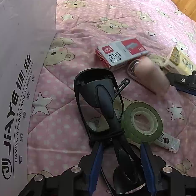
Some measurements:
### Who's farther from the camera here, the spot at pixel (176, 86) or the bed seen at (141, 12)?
bed seen at (141, 12)

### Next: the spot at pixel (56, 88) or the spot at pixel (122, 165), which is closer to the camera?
spot at pixel (122, 165)

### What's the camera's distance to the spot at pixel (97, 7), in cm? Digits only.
25

